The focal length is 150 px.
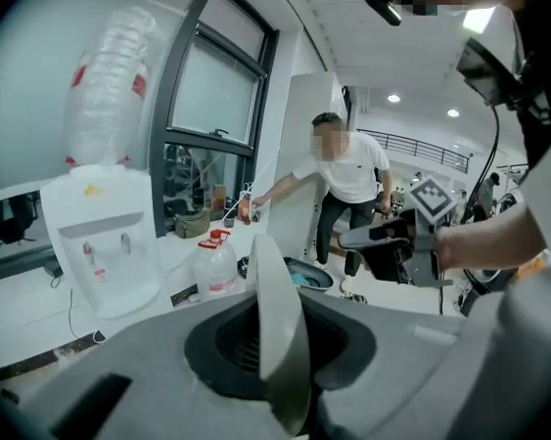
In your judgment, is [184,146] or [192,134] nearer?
[192,134]

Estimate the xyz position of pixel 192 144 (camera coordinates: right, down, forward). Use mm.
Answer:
(-591, -536, 901)

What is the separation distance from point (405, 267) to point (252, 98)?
5.667 ft

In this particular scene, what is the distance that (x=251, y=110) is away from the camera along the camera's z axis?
127.0cm

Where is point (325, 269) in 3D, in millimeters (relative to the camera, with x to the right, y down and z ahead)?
(543, 542, 1527)

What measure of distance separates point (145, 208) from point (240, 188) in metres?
1.301

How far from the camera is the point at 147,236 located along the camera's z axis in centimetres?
37.5

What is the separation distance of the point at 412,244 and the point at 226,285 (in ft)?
2.910

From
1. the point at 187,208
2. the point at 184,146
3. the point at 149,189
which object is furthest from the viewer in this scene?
the point at 187,208

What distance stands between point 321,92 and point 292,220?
118.5 centimetres

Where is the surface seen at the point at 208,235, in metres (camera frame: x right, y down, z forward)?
(-0.494, 0.114, 1.044)

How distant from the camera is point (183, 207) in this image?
1237mm

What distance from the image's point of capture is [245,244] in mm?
1313

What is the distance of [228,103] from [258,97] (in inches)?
14.47

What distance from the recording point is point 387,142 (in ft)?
17.057

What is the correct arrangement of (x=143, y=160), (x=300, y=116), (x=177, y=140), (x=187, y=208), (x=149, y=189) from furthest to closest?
(x=187, y=208) > (x=300, y=116) > (x=177, y=140) > (x=143, y=160) > (x=149, y=189)

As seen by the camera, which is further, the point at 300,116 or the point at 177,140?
the point at 300,116

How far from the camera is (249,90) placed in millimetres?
1165

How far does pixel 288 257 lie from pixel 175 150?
1.245 meters

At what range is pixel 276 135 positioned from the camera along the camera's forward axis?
129.1cm

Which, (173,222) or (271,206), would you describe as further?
(271,206)

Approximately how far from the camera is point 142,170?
713 mm

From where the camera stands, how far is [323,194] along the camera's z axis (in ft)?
4.656
